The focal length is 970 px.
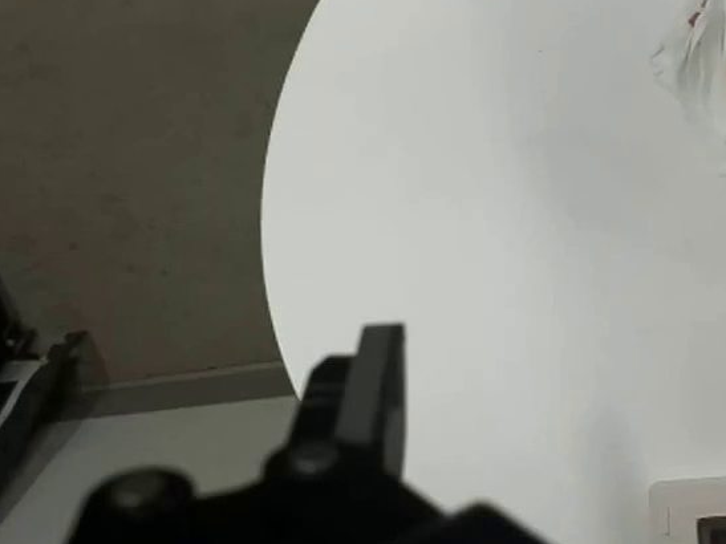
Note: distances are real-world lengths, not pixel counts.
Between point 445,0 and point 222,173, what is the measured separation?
1.140 m

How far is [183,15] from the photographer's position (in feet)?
5.468

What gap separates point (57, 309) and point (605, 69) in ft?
5.275

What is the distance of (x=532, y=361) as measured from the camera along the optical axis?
828mm

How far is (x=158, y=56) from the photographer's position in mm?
1718

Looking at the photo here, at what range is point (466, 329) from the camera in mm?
832

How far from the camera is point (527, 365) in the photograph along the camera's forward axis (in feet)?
2.727

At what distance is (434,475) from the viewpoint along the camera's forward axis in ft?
3.043

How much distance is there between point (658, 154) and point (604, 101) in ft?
0.189

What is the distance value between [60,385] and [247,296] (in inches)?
19.15

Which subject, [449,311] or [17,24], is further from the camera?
[17,24]

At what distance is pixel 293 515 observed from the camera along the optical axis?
0.363 feet

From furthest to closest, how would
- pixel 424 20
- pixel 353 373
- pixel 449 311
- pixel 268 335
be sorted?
1. pixel 268 335
2. pixel 449 311
3. pixel 424 20
4. pixel 353 373

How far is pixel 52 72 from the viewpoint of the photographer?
1788 mm

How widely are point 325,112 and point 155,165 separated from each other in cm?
110.7

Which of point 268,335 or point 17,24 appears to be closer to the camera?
point 17,24

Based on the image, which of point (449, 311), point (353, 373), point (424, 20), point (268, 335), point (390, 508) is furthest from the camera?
point (268, 335)

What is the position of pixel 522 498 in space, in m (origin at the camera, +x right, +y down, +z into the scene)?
(0.151, 0.214, 0.912)

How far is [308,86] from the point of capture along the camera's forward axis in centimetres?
76.9

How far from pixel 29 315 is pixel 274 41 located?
84.0 cm

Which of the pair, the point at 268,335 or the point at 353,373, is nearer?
the point at 353,373

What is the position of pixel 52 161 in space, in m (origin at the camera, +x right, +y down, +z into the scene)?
(-0.567, -0.206, 1.882)

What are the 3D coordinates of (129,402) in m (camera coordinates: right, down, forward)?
(-0.451, 0.256, 1.987)
